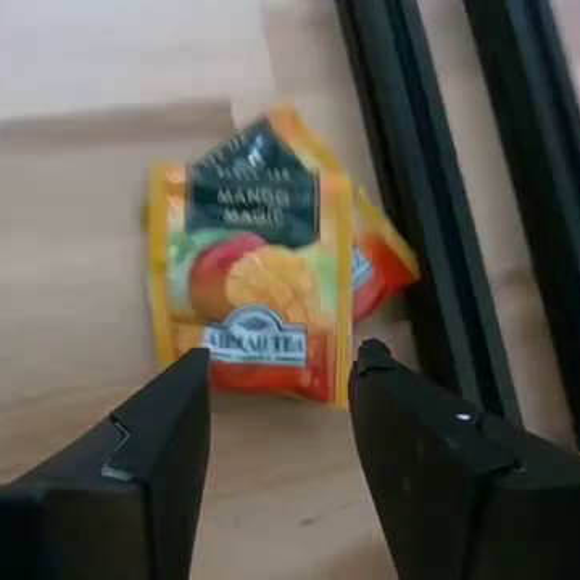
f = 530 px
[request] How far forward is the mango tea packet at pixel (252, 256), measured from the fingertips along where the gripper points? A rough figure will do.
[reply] 3in.
